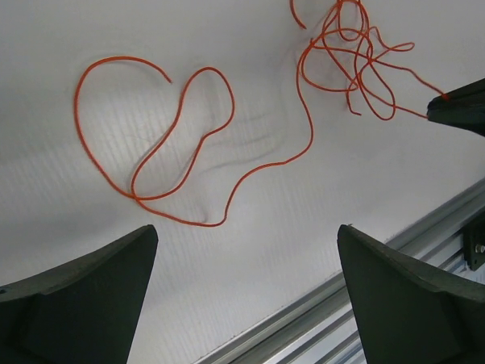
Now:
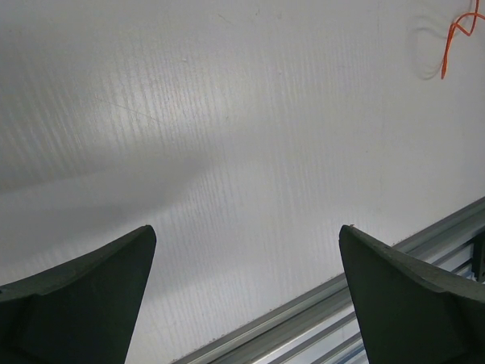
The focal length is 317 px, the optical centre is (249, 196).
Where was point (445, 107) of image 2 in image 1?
[418, 111]
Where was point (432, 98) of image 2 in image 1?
[405, 104]
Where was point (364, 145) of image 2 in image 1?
[348, 151]
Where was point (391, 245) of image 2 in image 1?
[385, 242]
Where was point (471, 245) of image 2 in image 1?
[461, 235]
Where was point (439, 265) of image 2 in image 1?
[432, 257]
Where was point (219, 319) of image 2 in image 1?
[234, 319]
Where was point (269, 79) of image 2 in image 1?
[258, 101]
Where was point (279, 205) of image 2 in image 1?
[278, 210]
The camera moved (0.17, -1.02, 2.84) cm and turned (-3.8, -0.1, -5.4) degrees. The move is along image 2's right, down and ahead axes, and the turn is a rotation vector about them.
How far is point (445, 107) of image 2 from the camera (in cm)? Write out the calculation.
In image 1: (418, 111)
Lens distortion: small
Corrected for the turn = (418, 111) rotated by (3.8, 0.1, 5.4) degrees = (430, 105)
Disparity in x = 430 - 445 = -15 px
Pixels from centre = 430 - 249 = 181 px
Depth = (focal length * move right - pixels from centre * move ahead) / disparity = (317 * 0.17 - 181 * 2.84) / (-15) = (53.89 - 514.04) / (-15) = -460.15 / (-15) = 30.7 cm
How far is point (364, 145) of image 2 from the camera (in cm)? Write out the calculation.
In image 1: (348, 151)
Lens distortion: small
Corrected for the turn = (348, 151) rotated by (3.8, 0.1, 5.4) degrees = (355, 139)
Disparity in x = 355 - 364 = -9 px, too small to triangulate
Depth by eye ~ 26.1 cm
